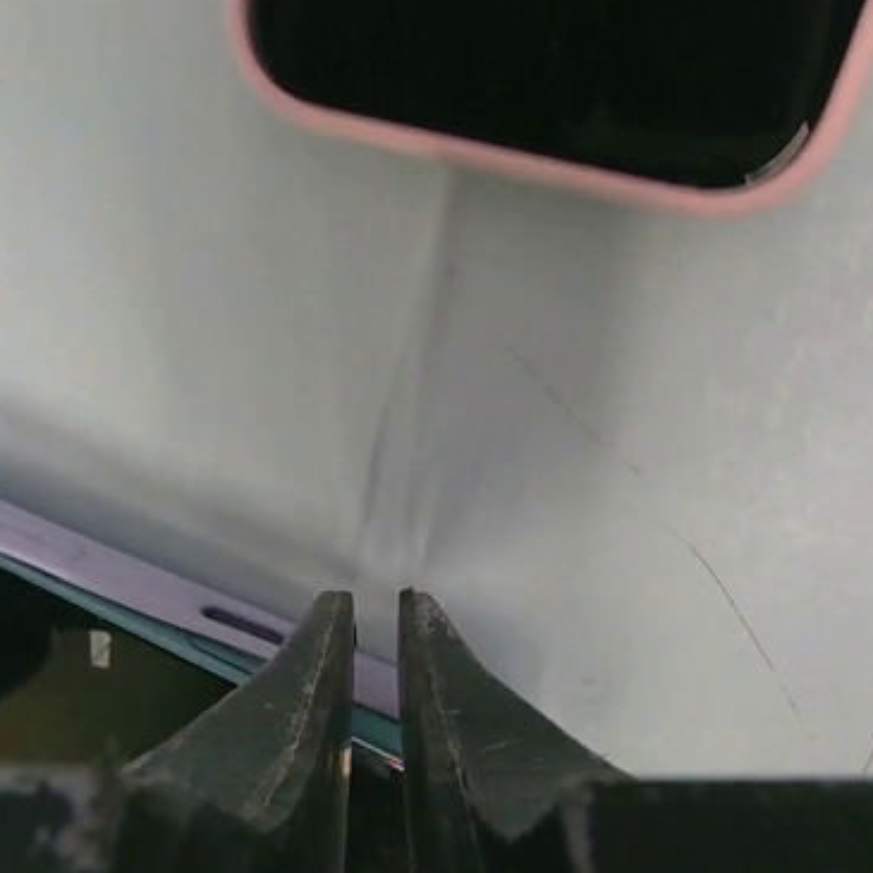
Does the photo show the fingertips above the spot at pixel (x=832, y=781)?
yes
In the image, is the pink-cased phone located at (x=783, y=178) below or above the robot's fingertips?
above
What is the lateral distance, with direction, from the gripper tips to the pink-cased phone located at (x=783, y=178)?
right by 0.051 m
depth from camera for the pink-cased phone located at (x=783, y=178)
0.112 m
